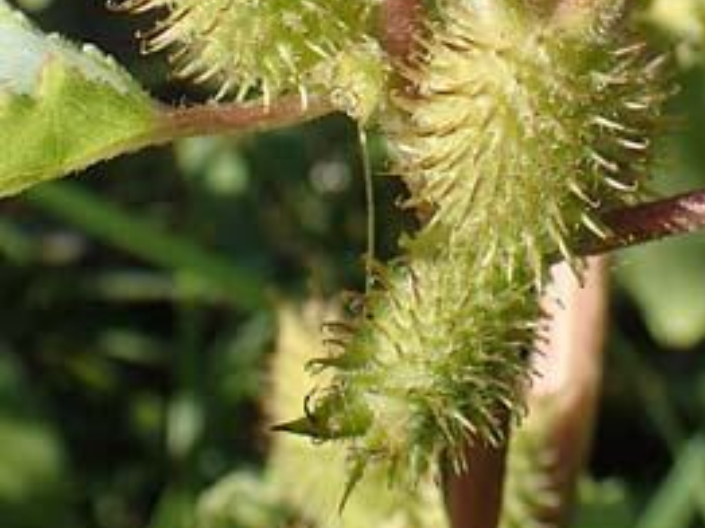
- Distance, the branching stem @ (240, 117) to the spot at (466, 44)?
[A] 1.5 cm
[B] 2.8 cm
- [A] 1.5 cm
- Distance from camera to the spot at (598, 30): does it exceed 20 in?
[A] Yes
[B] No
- [B] No
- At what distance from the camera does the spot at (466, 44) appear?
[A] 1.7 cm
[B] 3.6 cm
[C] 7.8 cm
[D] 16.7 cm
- [D] 16.7 cm
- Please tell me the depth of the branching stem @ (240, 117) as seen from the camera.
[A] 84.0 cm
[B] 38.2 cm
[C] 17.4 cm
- [C] 17.4 cm
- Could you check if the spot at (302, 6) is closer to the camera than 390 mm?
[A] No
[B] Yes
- [B] Yes
